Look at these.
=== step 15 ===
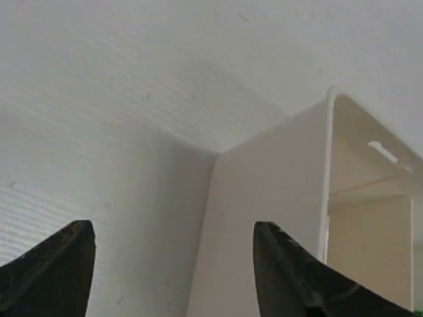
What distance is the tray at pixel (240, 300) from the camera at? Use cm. 22.8
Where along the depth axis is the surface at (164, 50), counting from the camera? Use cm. 29.9
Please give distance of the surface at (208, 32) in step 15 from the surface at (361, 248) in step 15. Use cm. 16.9
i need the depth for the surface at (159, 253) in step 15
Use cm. 26.2
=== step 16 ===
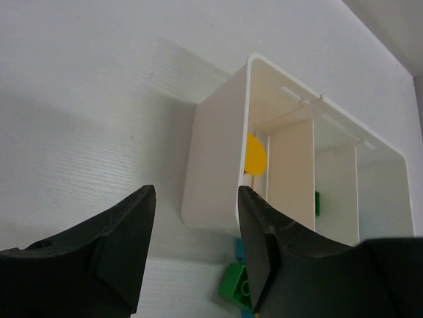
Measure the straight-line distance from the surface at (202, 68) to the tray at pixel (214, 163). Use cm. 13.6
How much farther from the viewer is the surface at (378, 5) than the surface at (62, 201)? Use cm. 42.0
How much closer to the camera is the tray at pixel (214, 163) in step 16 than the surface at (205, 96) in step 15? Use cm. 8.6
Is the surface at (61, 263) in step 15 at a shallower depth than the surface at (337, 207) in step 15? Yes.
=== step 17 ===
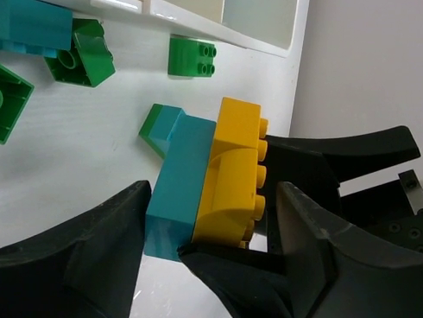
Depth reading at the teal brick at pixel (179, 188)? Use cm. 13.8
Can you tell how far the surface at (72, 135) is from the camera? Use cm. 22.2
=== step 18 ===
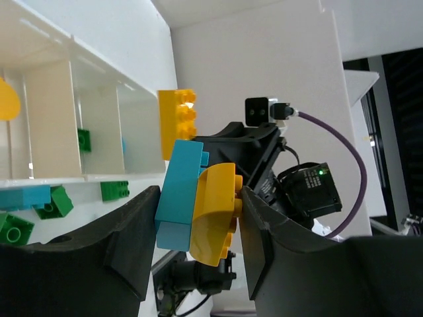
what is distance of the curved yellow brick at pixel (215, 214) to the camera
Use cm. 12.4
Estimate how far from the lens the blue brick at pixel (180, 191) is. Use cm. 14.1
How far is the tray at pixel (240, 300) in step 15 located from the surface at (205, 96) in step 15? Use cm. 13.3
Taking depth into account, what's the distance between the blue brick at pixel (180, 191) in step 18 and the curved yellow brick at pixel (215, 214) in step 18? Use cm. 2.7
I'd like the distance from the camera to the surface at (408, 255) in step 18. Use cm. 3.2
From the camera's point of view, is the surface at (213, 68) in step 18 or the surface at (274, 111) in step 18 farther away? surface at (213, 68) in step 18
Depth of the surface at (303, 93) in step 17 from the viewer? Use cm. 74.5
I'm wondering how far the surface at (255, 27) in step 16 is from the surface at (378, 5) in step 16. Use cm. 41.8
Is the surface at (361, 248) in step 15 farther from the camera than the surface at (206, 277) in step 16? Yes.
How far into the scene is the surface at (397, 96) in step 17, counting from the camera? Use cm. 65.5
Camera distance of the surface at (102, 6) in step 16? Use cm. 25.5
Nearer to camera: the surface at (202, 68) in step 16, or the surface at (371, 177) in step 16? surface at (202, 68) in step 16
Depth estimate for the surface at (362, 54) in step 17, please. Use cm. 67.2
